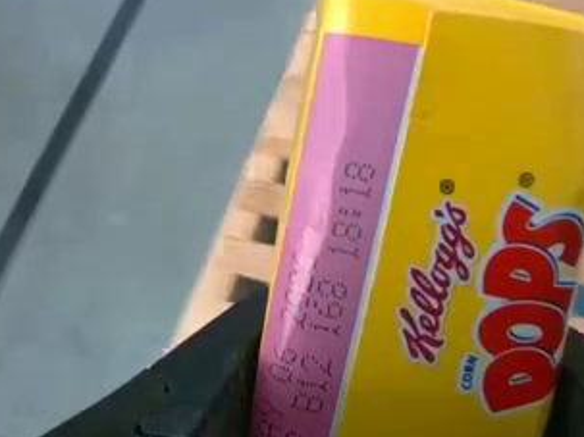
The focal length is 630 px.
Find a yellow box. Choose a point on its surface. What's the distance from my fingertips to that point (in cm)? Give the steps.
Where the fingertips would meet: at (379, 317), depth ≈ 11.0 cm
Yellow box: at (477, 87), depth ≈ 7.2 cm
Ahead = object depth − fingertip depth = 7.2 − 11.0 = -3.8 cm
Right of the fingertips ≈ 0.8 cm
Down from the fingertips ≈ -3.3 cm
Distance = √(ahead² + right² + down²) = √((-3.8)² + 0.8² + (-3.3)²) = 5.1 cm
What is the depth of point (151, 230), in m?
1.535
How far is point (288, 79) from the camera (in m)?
0.291
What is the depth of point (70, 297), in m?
1.519
